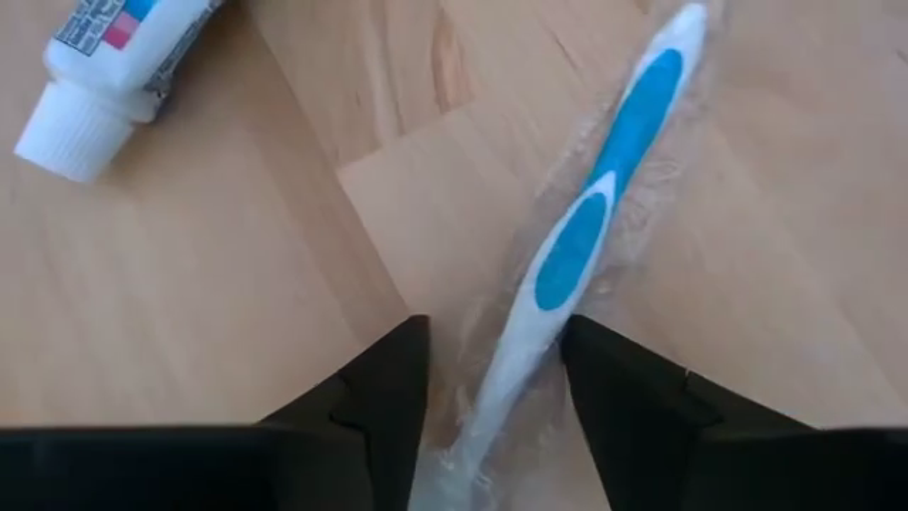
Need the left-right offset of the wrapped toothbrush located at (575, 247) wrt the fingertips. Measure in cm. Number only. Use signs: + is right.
1.5
